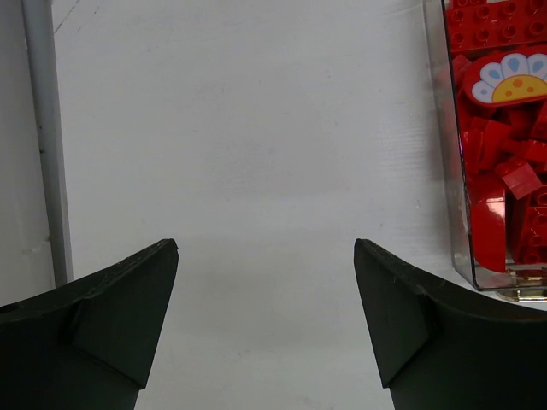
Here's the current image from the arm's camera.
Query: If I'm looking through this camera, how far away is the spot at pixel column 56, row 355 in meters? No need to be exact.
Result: 0.07m.
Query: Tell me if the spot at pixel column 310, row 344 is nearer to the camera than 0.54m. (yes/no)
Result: Yes.
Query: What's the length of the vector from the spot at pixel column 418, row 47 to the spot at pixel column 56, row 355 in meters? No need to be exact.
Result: 0.30m.
